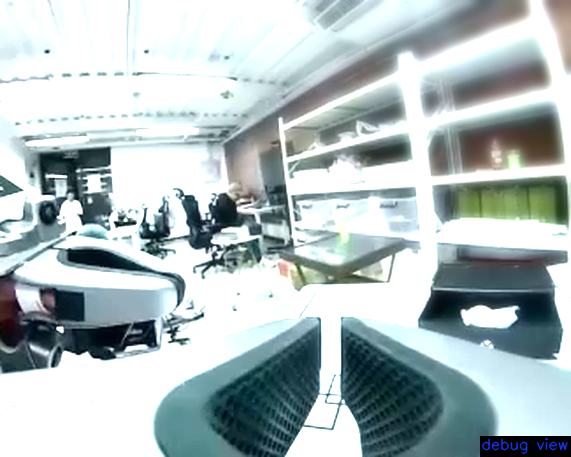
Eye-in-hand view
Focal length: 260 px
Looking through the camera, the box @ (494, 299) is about 0.43 meters away.
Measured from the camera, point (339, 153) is 3.01 meters away.
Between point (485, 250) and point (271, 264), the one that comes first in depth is point (485, 250).
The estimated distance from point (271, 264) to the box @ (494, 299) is 3.53 meters.
